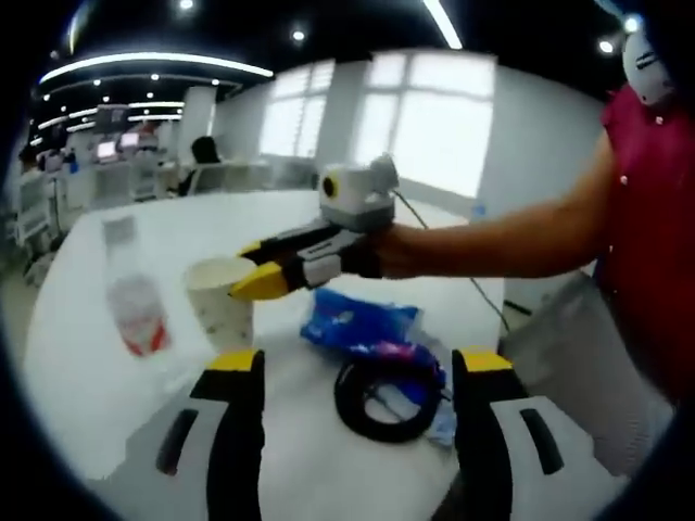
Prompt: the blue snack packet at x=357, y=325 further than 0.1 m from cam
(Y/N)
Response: Y

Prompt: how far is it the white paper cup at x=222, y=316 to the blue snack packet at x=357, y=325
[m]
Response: ~0.152 m

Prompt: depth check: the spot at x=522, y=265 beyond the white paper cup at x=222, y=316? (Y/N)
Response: Y

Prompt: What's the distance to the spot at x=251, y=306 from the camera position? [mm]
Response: ~195 mm

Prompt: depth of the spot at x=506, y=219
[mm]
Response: ~235 mm

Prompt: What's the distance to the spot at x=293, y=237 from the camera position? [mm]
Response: ~246 mm

